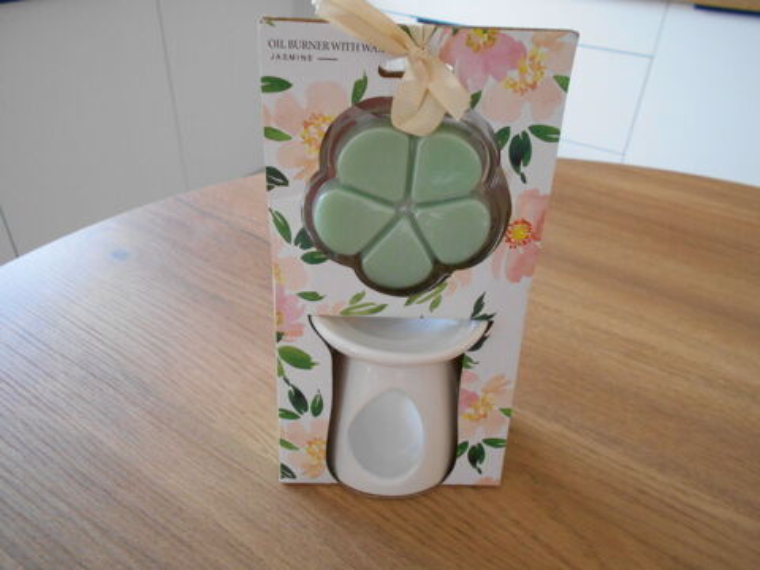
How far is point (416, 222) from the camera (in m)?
0.228
